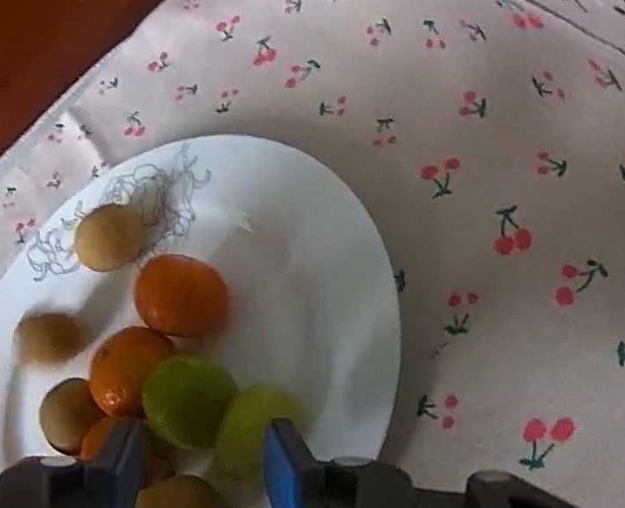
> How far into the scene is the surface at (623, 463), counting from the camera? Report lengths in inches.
Approx. 6.0 inches
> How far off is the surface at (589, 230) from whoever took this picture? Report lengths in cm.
Approx. 19.1 centimetres
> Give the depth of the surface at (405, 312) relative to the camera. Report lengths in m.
Approx. 0.208 metres
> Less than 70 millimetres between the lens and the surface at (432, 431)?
Nope
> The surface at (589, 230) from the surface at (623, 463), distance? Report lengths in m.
Approx. 0.072 metres
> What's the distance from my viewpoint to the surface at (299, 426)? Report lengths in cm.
Approx. 19.2 centimetres
